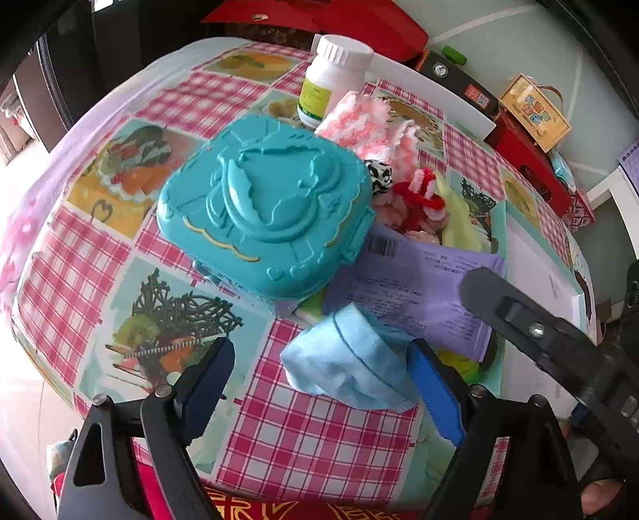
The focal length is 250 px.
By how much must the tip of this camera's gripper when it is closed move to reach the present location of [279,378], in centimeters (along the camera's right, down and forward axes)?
(-2.4, 2.9, 1.3)

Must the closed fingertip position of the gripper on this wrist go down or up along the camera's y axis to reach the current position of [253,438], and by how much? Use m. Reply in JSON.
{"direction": "down", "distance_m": 0.065}

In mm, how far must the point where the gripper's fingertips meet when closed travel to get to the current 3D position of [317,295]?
27

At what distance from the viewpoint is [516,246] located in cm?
24.7

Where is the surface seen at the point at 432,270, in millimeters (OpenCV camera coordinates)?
(61, -3, 121)

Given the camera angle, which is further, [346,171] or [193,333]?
[193,333]

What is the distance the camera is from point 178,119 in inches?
7.44

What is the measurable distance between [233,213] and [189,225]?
0.017 meters

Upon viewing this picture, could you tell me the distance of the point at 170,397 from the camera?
0.212ft

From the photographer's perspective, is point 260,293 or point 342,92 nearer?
point 260,293

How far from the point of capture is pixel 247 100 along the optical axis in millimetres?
223

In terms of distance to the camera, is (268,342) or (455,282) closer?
(455,282)

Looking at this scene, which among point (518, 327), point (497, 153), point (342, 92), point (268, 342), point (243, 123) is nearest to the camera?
point (518, 327)

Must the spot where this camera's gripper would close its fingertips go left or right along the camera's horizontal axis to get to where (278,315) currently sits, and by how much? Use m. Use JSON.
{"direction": "left", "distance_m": 0.025}

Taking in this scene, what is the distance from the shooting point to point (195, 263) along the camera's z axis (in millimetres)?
117

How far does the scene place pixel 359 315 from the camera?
9.5cm

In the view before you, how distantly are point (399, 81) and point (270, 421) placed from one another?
54.1cm

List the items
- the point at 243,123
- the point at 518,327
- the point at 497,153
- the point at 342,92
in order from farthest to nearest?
the point at 497,153, the point at 342,92, the point at 243,123, the point at 518,327

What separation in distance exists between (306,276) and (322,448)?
0.394ft

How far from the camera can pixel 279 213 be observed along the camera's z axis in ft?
0.268

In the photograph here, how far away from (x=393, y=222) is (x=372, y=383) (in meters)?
0.122

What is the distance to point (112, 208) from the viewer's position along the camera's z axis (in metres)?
0.146

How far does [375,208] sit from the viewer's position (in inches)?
7.09

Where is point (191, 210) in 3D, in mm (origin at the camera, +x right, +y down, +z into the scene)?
(-47, -24, 80)

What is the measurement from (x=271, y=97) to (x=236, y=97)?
0.042 meters

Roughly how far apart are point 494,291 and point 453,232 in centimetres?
10.4

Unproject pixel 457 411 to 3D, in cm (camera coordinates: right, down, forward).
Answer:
(4.4, 4.3, 6.0)
